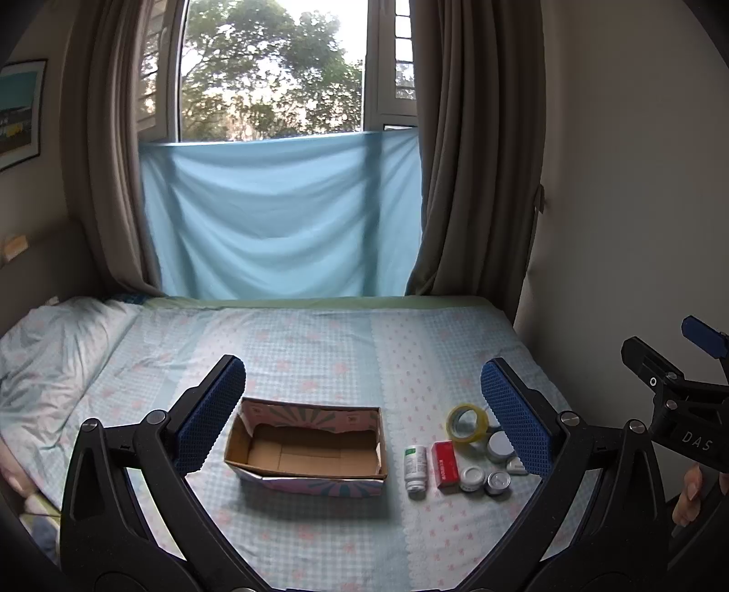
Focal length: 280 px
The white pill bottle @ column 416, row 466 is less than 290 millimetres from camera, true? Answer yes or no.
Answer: No
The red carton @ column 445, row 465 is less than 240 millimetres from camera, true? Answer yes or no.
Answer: No
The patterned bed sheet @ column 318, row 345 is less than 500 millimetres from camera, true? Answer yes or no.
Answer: No
